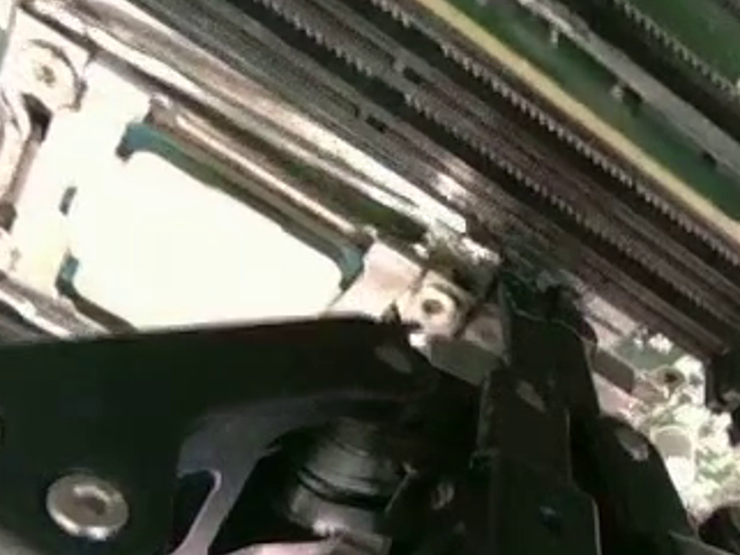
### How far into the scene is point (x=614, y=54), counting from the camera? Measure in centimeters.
About 12.0 cm from the camera.

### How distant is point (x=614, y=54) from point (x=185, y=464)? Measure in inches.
Estimated: 3.0 in.

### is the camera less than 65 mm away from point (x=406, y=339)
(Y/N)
N

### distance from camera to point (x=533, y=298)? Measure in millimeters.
Estimated at 144 mm.

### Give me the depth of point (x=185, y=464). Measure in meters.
The camera is 0.087 m from point (x=185, y=464).

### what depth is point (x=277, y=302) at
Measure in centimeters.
16.3 cm or so.

